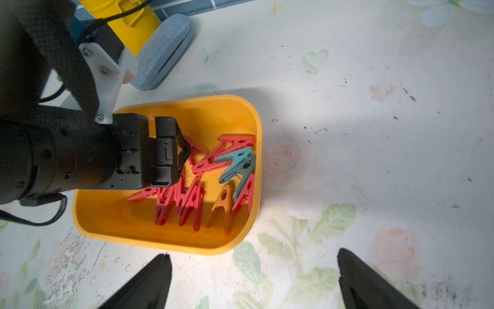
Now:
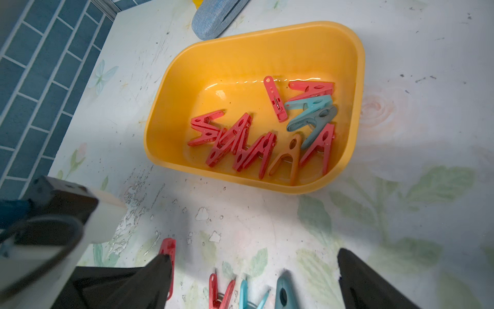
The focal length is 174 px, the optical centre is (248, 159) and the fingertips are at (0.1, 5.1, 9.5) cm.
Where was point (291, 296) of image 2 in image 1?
out of view
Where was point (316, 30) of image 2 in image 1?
[227, 101]
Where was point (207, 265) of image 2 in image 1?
out of view
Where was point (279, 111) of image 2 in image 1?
[211, 165]
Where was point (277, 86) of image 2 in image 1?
[209, 139]
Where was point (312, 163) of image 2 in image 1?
[243, 210]
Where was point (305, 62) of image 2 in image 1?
[228, 121]
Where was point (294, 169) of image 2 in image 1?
[227, 218]
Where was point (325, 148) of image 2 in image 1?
[249, 196]
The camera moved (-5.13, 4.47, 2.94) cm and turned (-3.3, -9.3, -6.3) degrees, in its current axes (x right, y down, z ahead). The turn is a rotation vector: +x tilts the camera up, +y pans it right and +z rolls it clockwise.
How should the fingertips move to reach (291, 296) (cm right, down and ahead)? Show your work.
Same point in image 1: out of view, so can't triangulate
Estimated depth ≈ 17.0 cm
Right of the camera ≈ 4.1 cm
Down from the camera ≈ 12.4 cm
From the fingertips = (right, down, depth) - fingertips = (4.1, 12.4, 17.0) - (0.1, 5.1, 9.5) = (4.0, 7.3, 7.5) cm
If I closed now, would that point be between the fingertips? no
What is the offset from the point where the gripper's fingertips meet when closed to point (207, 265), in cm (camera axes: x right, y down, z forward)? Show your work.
Same point in image 1: out of view, so can't triangulate
Estimated depth ≈ 22.2 cm
Right of the camera ≈ -5.2 cm
Down from the camera ≈ 12.6 cm
From the fingertips = (right, down, depth) - fingertips = (-5.2, 12.6, 22.2) - (0.1, 5.1, 9.5) = (-5.3, 7.5, 12.7) cm
If I closed now, would that point be between the fingertips? no
